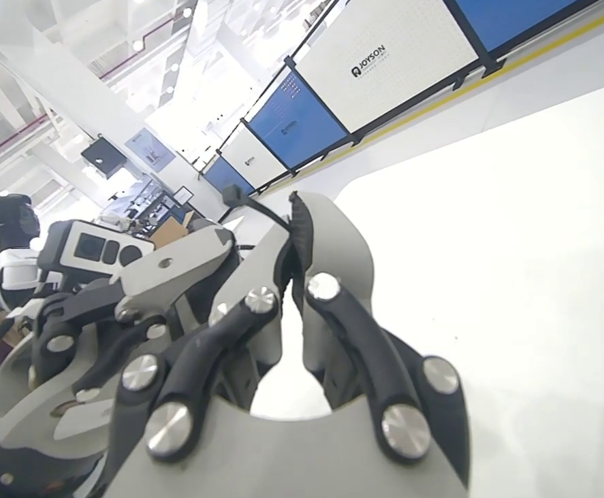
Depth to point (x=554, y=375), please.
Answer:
about 19 centimetres
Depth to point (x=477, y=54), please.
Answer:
about 196 centimetres
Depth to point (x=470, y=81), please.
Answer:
about 209 centimetres
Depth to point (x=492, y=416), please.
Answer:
about 20 centimetres
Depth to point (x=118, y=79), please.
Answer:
about 570 centimetres
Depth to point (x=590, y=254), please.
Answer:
about 22 centimetres
